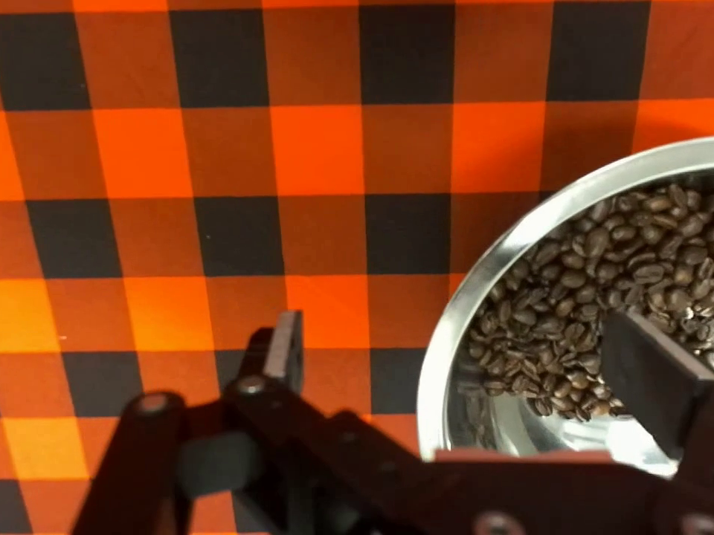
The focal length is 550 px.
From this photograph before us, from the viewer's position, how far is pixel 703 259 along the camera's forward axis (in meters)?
0.222

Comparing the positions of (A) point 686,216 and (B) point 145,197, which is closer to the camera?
(A) point 686,216

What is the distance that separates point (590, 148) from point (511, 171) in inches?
1.42

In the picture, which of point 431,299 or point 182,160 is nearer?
point 182,160

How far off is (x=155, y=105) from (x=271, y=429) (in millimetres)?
187

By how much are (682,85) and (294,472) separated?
0.240 metres

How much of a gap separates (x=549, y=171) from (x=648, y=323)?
0.121 m

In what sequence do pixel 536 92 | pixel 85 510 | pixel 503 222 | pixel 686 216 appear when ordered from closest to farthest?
pixel 85 510 → pixel 686 216 → pixel 536 92 → pixel 503 222

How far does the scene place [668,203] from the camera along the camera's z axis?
0.219 meters

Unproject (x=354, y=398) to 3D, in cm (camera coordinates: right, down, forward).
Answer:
(-0.2, 7.1, 29.6)

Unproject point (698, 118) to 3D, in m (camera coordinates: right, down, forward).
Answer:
(0.151, -0.066, 0.245)

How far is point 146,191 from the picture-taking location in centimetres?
25.4

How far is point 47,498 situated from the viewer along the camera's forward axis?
0.316 m

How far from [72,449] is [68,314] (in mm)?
84

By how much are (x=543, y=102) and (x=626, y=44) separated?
1.59 inches

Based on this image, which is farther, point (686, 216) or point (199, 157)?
point (199, 157)

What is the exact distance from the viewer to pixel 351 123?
0.245 m

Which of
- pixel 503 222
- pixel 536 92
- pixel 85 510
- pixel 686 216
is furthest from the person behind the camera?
pixel 503 222

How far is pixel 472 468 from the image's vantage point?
93 millimetres

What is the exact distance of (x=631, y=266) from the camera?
22.9 centimetres

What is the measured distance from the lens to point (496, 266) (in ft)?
0.621

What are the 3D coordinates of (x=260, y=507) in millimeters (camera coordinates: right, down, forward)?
(-20, 49, 111)

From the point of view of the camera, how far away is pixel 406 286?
0.896 ft
